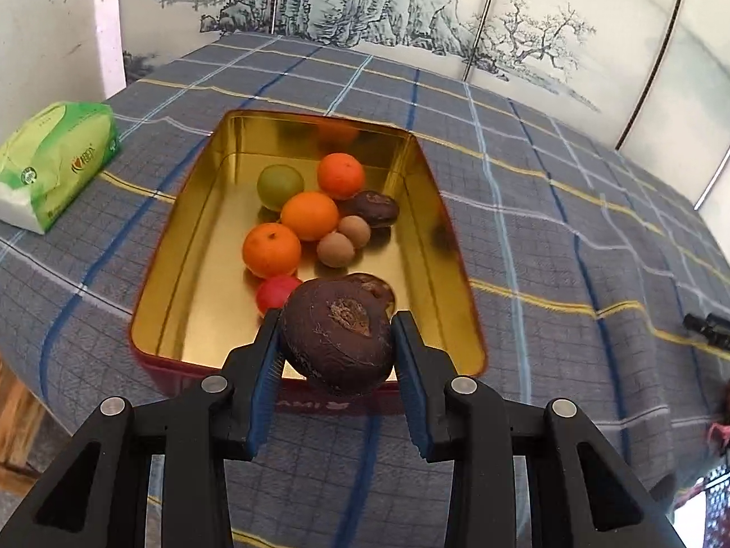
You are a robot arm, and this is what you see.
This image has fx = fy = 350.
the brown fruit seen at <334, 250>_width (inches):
1.0
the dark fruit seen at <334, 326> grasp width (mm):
33
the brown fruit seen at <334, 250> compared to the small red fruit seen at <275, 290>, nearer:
small red fruit
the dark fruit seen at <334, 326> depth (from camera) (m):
0.097
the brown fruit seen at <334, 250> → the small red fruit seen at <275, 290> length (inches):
2.3
